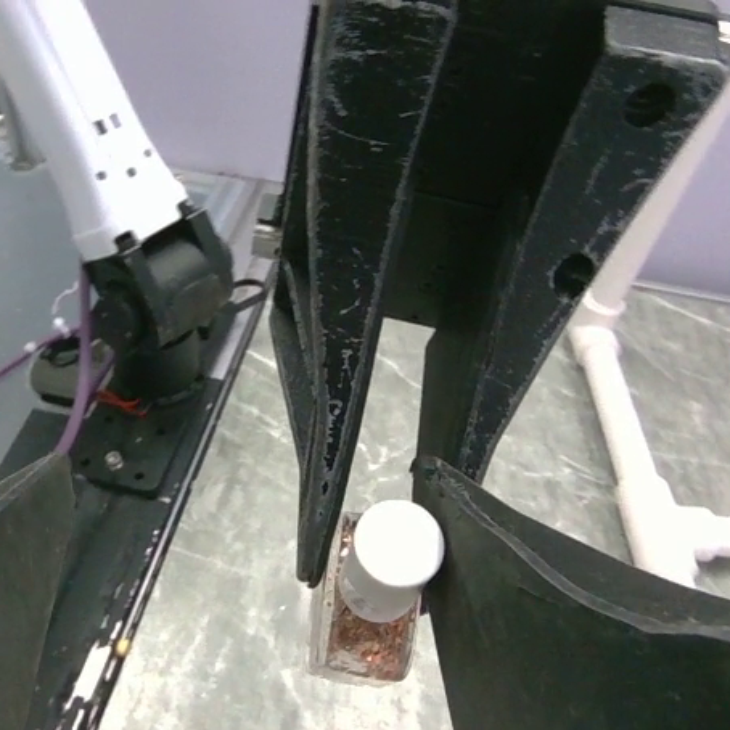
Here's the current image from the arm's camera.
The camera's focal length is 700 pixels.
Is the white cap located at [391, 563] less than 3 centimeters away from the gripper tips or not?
no

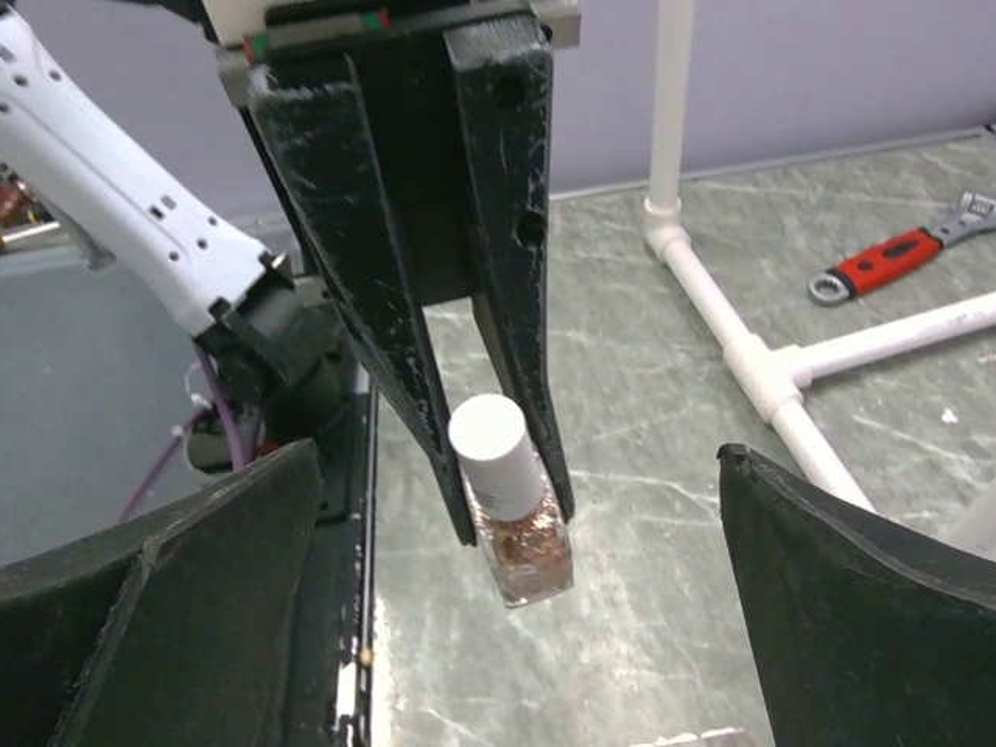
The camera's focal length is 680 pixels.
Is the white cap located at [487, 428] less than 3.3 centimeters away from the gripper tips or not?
yes

